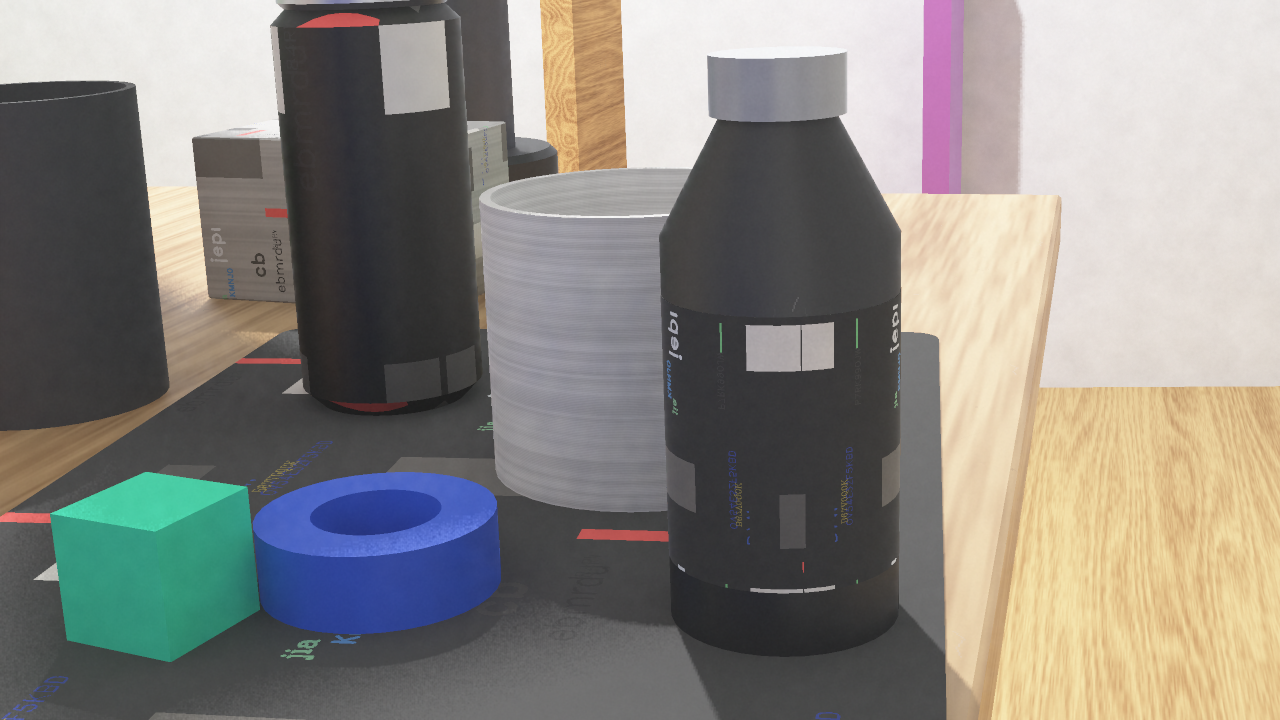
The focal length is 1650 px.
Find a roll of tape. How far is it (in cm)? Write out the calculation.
Position in the image: (379, 566)
Endpoints: (257, 565), (498, 541)
Size in pixels = √((498 - 257)² + (565 - 541)²) = 242 px
True size ≈ 5.7 cm
Distance from the camera = focal length · true size / size in pixels = 1650 · 5.7 / 242 = 38.9 cm
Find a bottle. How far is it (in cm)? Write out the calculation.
Position in the image: (781, 368)
Endpoints: (780, 47), (780, 656)
Size in pixels = 656 - 47 = 609 px
True size ≈ 13.1 cm
Distance from the camera = focal length · true size / size in pixels = 1650 · 13.1 / 609 = 35.5 cm
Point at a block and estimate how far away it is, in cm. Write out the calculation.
Position in the image: (156, 564)
Endpoints: (58, 577), (254, 556)
Size in pixels = √((254 - 58)² + (577 - 556)²) = 197 px
True size ≈ 4.4 cm
Distance from the camera = focal length · true size / size in pixels = 1650 · 4.4 / 197 = 36.9 cm
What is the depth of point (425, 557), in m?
0.379
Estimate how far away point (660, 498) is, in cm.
45.0
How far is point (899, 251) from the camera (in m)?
0.355
